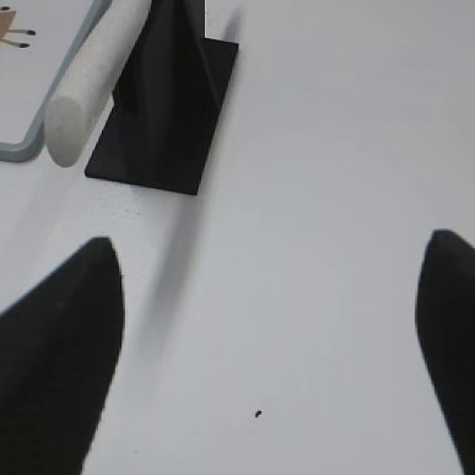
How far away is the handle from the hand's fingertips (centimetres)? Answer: about 17.0 centimeters
